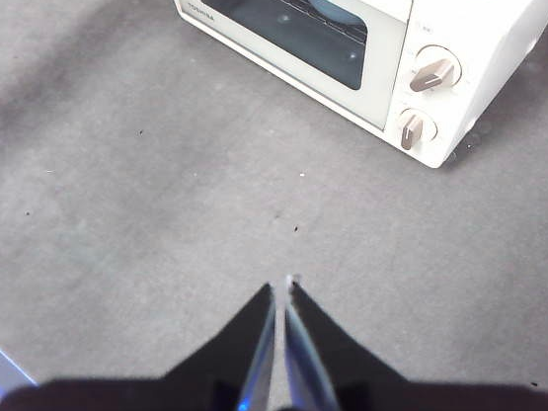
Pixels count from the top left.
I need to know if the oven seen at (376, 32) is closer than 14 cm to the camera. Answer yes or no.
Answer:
No.
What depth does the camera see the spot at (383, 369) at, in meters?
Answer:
0.082 m.
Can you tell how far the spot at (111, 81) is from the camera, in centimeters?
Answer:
55.5 cm.
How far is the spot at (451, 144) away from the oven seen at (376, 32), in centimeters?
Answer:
12.7 cm.
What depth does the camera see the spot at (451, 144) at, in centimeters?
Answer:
40.7 cm.
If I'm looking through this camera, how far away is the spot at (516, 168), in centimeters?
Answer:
46.3 cm.
